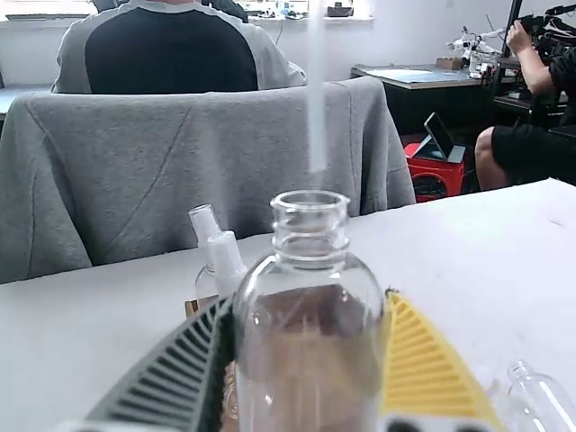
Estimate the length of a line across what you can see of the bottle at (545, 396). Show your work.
Physical span: about 4.2 cm
Opposite edges: (511, 396), (568, 396)
Span in the image = 568 - 511 = 57 px
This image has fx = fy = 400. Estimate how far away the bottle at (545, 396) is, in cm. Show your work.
Distance from the camera = focal length * physical span / span in the image = 400 * 4.2 / 57 = 29.5 cm
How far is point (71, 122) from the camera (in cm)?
46.3
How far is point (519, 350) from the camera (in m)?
0.345
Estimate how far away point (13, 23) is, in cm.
195.4
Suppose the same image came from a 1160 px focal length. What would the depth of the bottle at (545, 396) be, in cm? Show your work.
Distance from the camera = focal length * physical span / span in the image = 1160 * 4.2 / 57 = 85.5 cm
